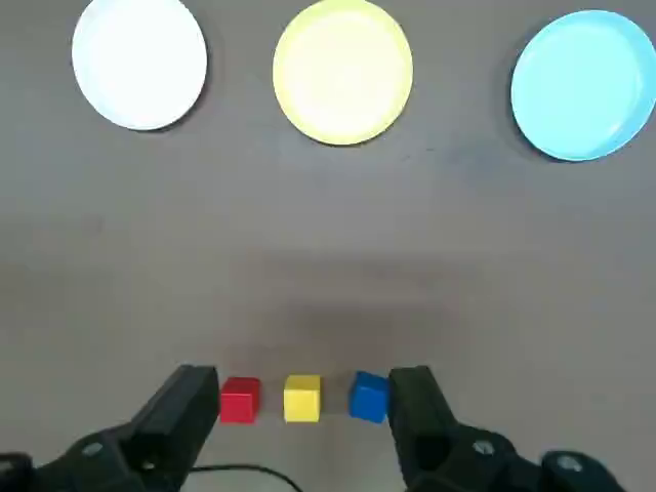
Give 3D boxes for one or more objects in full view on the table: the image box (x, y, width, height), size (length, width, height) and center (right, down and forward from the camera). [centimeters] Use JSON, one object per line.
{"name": "blue cube", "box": [350, 371, 38, 52], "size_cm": [5.2, 5.1, 5.0], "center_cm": [5.9, 21.8, 57.9]}
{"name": "yellow cube", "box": [284, 375, 37, 47], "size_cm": [5.1, 5.0, 5.1], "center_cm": [-3.6, 22.3, 58.4]}
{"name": "red cube", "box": [220, 377, 41, 47], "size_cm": [5.2, 4.8, 5.2], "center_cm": [-12.8, 22.8, 58.9]}

